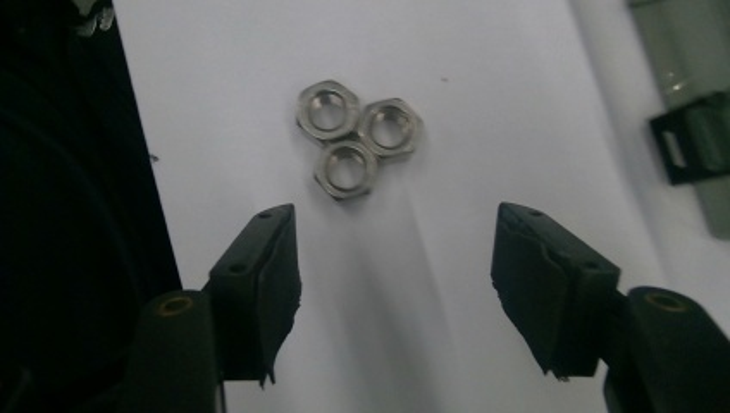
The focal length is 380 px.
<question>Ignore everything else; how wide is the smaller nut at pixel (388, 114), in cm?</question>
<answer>2.1 centimeters.</answer>
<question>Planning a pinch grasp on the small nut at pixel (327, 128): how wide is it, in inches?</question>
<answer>0.8 inches.</answer>
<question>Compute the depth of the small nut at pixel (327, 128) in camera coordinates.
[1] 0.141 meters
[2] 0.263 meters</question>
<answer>1</answer>
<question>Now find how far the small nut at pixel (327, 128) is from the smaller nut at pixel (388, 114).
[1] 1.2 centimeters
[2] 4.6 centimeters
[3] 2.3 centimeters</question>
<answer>3</answer>
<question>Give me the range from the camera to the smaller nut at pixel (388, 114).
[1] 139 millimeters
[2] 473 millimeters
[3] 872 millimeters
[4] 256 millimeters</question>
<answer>1</answer>
